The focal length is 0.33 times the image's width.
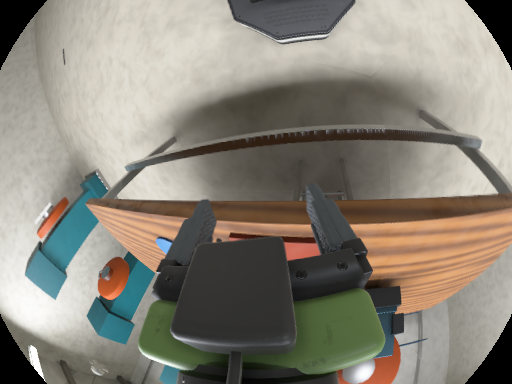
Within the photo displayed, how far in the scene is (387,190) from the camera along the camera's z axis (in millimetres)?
1045

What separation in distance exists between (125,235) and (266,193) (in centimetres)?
107.1

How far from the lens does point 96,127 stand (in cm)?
143.4

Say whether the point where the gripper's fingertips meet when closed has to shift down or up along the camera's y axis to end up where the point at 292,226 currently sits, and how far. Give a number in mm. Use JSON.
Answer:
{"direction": "down", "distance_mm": 38}

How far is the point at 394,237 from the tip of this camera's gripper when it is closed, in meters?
0.222

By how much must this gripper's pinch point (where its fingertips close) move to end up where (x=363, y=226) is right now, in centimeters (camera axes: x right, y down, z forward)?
(14.5, 3.6, 4.2)

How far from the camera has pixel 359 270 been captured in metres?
0.055

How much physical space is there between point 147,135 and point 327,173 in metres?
1.589

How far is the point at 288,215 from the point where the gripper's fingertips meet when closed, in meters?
0.104

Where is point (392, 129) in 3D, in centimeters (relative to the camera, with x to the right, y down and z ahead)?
(42.1, -19.3, 38.4)

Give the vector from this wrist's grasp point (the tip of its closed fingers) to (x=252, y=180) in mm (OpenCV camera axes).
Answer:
(-30, -103, 1200)

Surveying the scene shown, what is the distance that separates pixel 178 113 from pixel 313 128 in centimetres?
106.0

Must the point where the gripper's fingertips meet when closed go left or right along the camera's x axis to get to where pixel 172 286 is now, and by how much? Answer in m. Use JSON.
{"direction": "left", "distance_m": 0.041}

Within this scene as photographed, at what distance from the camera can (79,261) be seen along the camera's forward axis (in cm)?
239.2

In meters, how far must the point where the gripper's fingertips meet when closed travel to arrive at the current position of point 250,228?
0.119

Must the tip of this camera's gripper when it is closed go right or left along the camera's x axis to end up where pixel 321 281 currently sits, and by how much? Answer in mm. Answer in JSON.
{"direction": "right", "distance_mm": 23}

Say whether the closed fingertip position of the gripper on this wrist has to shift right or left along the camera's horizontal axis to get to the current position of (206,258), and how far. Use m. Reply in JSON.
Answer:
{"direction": "left", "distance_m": 0.018}

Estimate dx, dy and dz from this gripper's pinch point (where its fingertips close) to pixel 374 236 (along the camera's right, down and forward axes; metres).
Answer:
(0.174, 0.055, 0.048)

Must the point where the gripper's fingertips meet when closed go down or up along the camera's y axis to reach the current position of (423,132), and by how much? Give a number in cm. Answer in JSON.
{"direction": "up", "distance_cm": 20.5}

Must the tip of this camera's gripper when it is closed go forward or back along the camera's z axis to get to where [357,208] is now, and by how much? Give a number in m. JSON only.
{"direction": "forward", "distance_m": 0.062}
